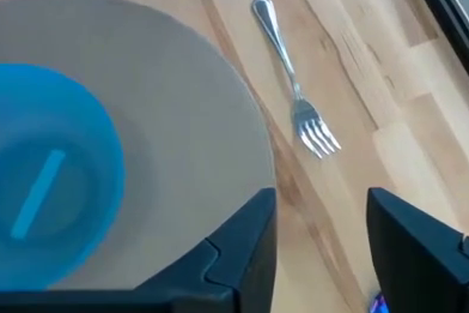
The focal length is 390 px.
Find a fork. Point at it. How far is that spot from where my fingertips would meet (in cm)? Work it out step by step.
Where the fingertips would meet: at (330, 208), depth ≈ 10.9 cm
Fork: at (294, 82), depth ≈ 39.3 cm
Ahead = object depth - fingertip depth = 39.3 - 10.9 = 28.4 cm
Right of the fingertips ≈ -0.8 cm
Down from the fingertips ≈ -7.8 cm
Total distance = √(ahead² + right² + down²) = √(28.4² + (-0.8)² + (-7.8)²) = 29.5 cm
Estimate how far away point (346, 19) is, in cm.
42.5
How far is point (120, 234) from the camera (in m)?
0.331
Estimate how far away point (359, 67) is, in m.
0.411
